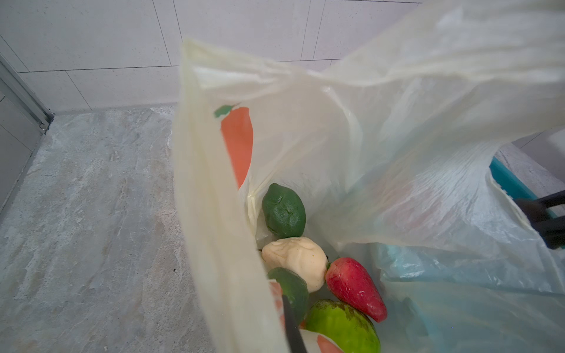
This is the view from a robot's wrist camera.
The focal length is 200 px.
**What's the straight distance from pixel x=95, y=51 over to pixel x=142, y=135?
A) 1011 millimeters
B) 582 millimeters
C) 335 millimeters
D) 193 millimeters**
D)

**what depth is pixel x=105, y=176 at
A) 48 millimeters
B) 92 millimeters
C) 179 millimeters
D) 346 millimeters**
D)

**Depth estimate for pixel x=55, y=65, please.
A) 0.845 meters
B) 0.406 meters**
B)

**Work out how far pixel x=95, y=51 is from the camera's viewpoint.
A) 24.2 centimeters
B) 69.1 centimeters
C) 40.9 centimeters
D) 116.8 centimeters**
C)

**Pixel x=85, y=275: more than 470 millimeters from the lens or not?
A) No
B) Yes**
A)

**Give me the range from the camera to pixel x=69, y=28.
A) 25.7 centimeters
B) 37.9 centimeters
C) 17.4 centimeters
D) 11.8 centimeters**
B)

